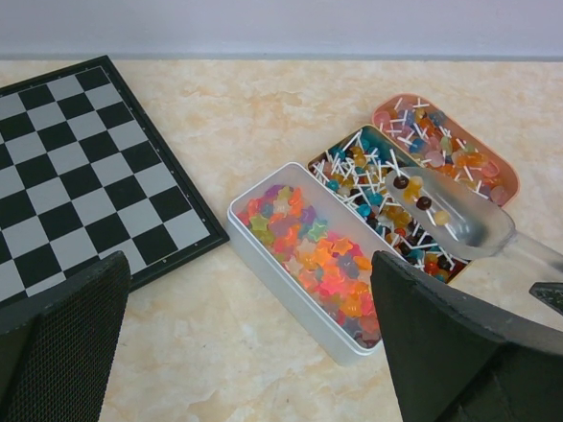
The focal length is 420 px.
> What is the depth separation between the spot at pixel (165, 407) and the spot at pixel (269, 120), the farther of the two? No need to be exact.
0.19 metres
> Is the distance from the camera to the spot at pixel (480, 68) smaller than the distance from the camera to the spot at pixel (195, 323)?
no
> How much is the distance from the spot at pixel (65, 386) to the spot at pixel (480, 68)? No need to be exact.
0.74 metres
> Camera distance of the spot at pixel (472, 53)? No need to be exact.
0.71 metres
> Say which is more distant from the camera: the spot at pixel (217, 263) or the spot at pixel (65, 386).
the spot at pixel (217, 263)
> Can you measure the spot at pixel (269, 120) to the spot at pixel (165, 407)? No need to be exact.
0.36 metres
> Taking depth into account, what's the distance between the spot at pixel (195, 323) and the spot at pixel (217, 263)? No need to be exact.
0.07 metres
